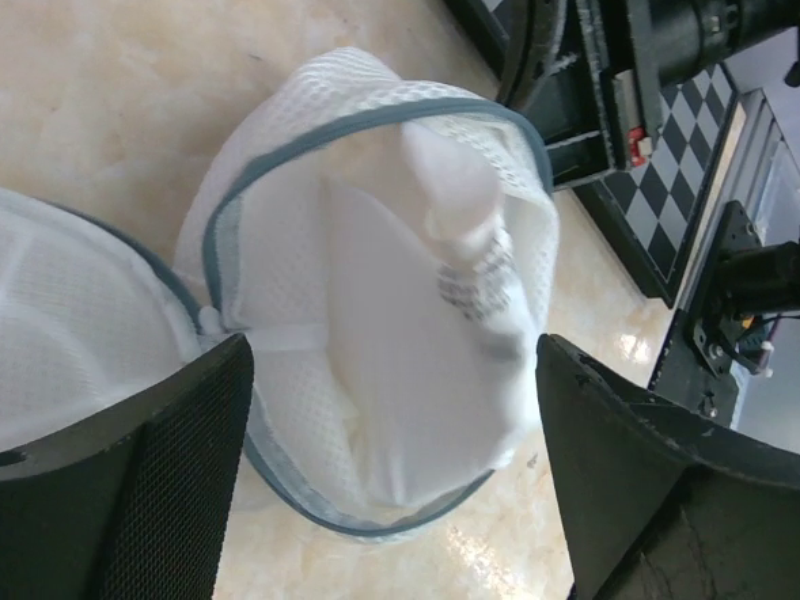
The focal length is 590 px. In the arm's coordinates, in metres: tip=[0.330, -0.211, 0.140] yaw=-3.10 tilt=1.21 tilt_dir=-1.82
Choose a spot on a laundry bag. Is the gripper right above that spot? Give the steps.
Laundry bag: at (367, 240)
Where the gripper would land: (284, 367)
Gap right in the picture ~ 0.011 m
Gap up in the picture ~ 0.038 m
Picture right, in the arm's axes = (cos(yaw), sin(yaw)) = (cos(-3.10), sin(-3.10)) = (-0.999, -0.042)
Picture up, in the arm's axes = (-sin(yaw), cos(yaw)) = (0.042, -0.999)
Move = gap right * picture right + gap up * picture up = 0.011 * (-0.999, -0.042) + 0.038 * (0.042, -0.999) = (-0.009, -0.038) m
Goal = tip + move = (0.330, -0.211) + (-0.009, -0.038) = (0.321, -0.249) m
Length of the move = sqrt((-0.009)**2 + (-0.038)**2) = 0.039 m
Lined up (within 0.02 m)? 0.039 >= 0.02, so no
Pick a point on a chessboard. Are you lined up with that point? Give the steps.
Chessboard: at (643, 202)
Where the gripper would land: (284, 367)
Gap right in the picture ~ 0.325 m
Gap up in the picture ~ 0.149 m
Picture right, in the arm's axes = (cos(yaw), sin(yaw)) = (cos(-3.10), sin(-3.10)) = (-0.999, -0.042)
Picture up, in the arm's axes = (-sin(yaw), cos(yaw)) = (0.042, -0.999)
Move = gap right * picture right + gap up * picture up = 0.325 * (-0.999, -0.042) + 0.149 * (0.042, -0.999) = (-0.318, -0.163) m
Goal = tip + move = (0.330, -0.211) + (-0.318, -0.163) = (0.012, -0.374) m
Length of the move = sqrt((-0.318)**2 + (-0.163)**2) = 0.357 m
Lined up (within 0.02 m)? 0.357 >= 0.02, so no
